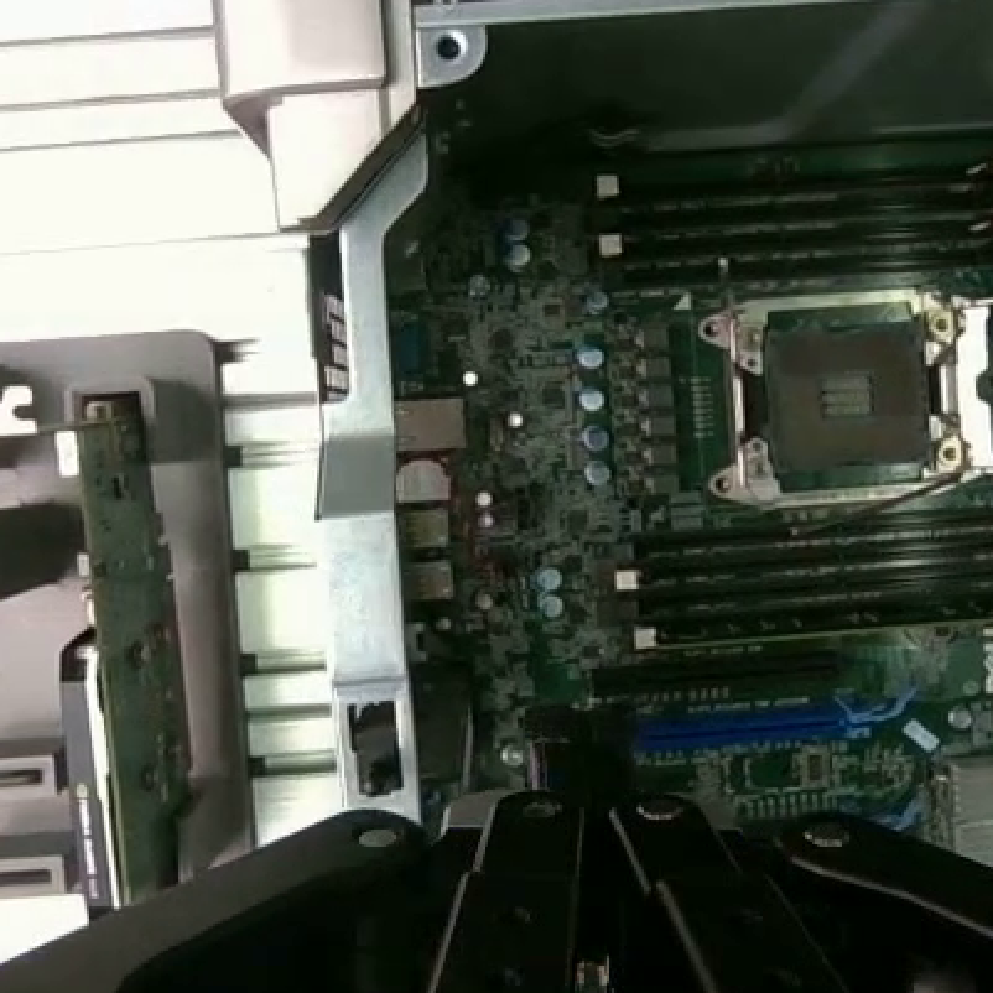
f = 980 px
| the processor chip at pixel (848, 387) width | 6 centimetres |
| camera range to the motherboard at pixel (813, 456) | 35 centimetres |
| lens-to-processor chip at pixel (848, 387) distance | 35 centimetres |
